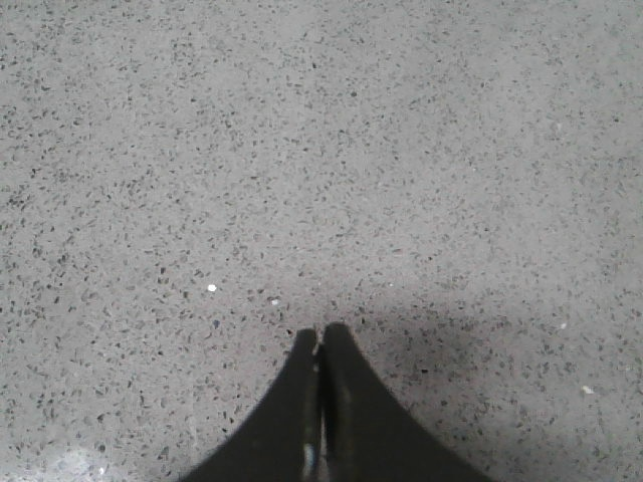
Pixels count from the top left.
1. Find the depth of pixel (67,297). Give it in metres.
Estimated at 0.204 metres.
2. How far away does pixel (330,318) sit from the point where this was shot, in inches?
It's roughly 8.4 inches from the lens.
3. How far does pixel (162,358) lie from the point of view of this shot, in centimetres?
Estimated at 20.0 centimetres.
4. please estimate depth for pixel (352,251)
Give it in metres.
0.227 metres, roughly.
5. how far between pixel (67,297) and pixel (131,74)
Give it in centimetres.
It comes to 11.4 centimetres.
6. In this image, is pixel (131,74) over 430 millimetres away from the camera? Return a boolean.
False
